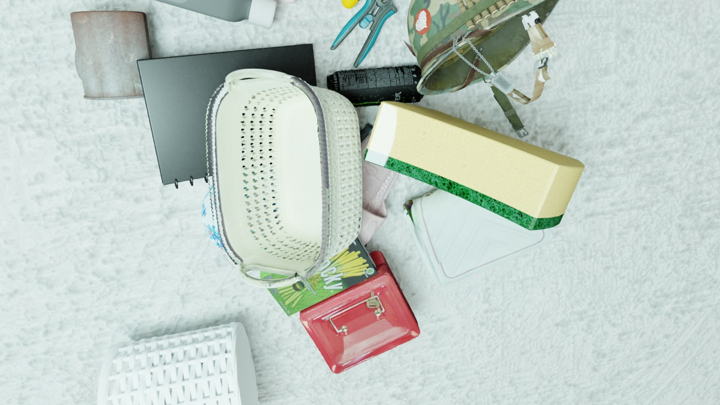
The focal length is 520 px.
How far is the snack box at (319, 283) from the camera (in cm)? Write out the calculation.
Opposite edges: (279, 305), (369, 254)
Real size across the view ≈ 14.9 cm
Apparent size = sqrt((369 - 279)^2 + (305 - 254)^2) = 103 px
Depth = focal length * real size / apparent size = 520 * 14.9 / 103 = 75.2 cm
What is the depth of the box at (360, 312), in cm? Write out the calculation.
Opposite edges: (310, 336), (401, 289)
Real size across the view ≈ 16.2 cm
Apparent size = sqrt((401 - 310)^2 + (336 - 289)^2) = 102 px
Depth = focal length * real size / apparent size = 520 * 16.2 / 102 = 82.6 cm
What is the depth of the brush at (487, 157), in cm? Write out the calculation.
Opposite edges: (371, 131), (569, 202)
Real size across the view ≈ 27.3 cm
Apparent size = sqrt((569 - 371)^2 + (202 - 131)^2) = 210 px
Depth = focal length * real size / apparent size = 520 * 27.3 / 210 = 67.6 cm
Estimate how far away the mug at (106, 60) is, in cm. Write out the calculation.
Opposite edges: (111, 10), (110, 99)
Real size across the view ≈ 11.5 cm
Apparent size = sqrt((111 - 110)^2 + (99 - 10)^2) = 89 px
Depth = focal length * real size / apparent size = 520 * 11.5 / 89 = 67.2 cm
